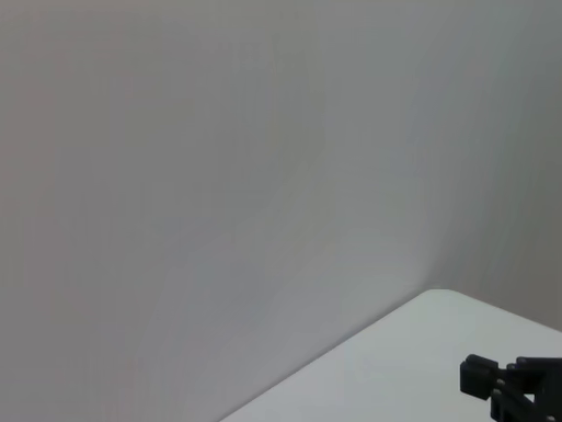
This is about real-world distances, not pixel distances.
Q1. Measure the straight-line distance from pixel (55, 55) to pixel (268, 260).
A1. 24.7 cm

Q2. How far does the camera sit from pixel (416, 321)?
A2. 70.5 cm

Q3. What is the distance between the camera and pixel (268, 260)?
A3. 53.8 cm

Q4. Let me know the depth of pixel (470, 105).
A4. 71.6 cm

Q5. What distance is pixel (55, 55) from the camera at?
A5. 35.6 cm

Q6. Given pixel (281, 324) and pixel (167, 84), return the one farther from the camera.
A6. pixel (281, 324)

